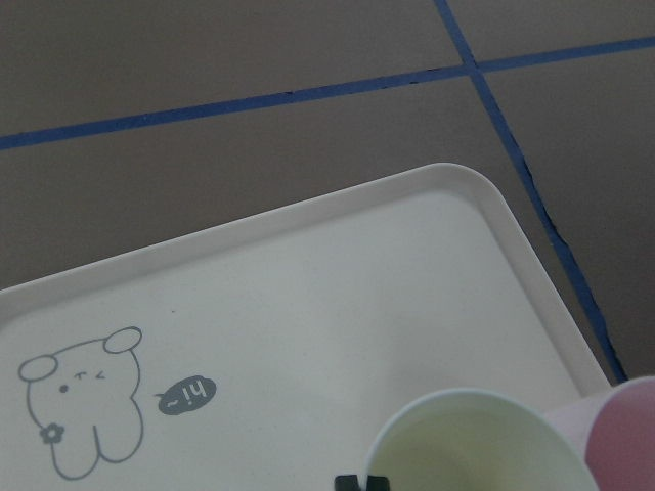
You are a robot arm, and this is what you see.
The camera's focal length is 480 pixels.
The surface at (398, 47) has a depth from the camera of 34.5 cm.
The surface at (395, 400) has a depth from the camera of 24.4 cm.
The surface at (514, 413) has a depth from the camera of 18.4 cm.
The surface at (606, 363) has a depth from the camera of 26.2 cm.
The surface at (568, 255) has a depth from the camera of 28.8 cm.
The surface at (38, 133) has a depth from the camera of 29.1 cm.
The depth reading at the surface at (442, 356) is 25.5 cm.
